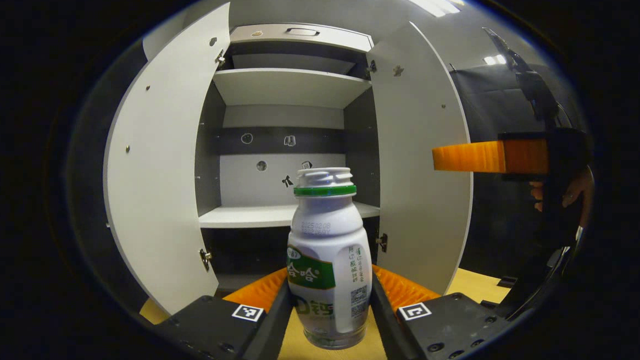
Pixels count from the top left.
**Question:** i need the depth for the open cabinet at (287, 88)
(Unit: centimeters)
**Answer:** 51.6

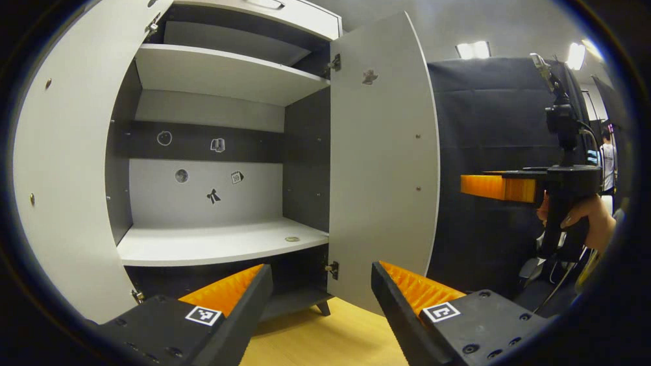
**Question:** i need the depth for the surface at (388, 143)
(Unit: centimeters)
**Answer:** 36.6

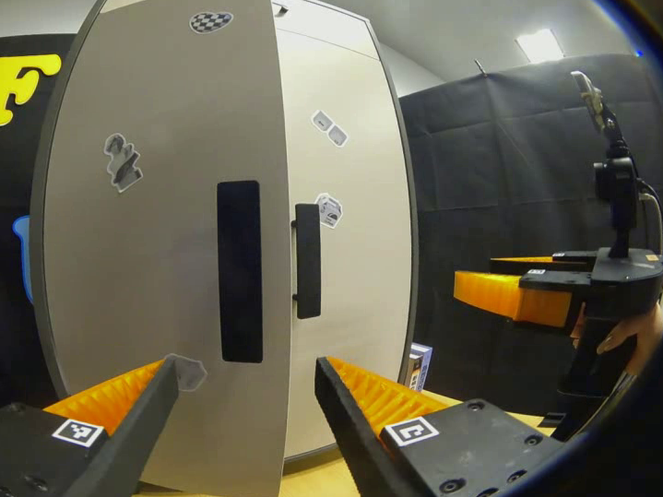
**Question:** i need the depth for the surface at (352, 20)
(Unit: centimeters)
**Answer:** 43.3

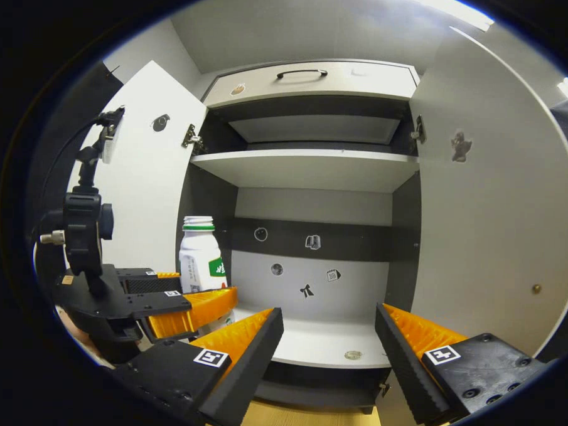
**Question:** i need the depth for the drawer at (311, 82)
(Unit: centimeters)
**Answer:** 34.8

